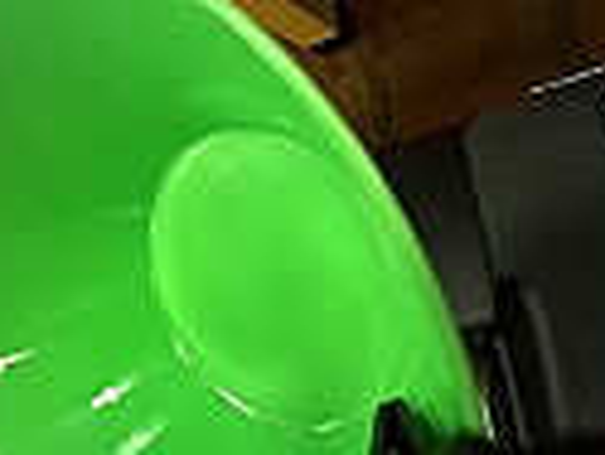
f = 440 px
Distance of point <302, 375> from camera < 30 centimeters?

yes

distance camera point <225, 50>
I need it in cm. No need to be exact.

approximately 11 centimeters

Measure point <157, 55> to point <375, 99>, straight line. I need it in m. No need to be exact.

approximately 0.75 meters

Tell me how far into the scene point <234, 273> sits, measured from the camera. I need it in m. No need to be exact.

approximately 0.18 meters

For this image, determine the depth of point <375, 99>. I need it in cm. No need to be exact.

approximately 83 centimeters

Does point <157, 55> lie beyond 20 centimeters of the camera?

no

